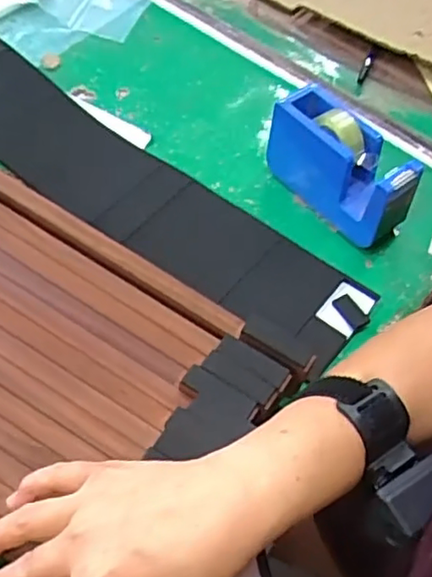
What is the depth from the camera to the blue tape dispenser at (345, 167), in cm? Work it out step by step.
Edge pixels: (272, 112), (406, 217)
True size parallel to the image plane ≈ 14.4 cm
Apparent size = √((406 − 272)² + (217 − 112)²) = 170 px
Focal length ≈ 640 px
Distance from the camera = focal length × true size / apparent size = 640 × 14.4 / 170 = 54.2 cm
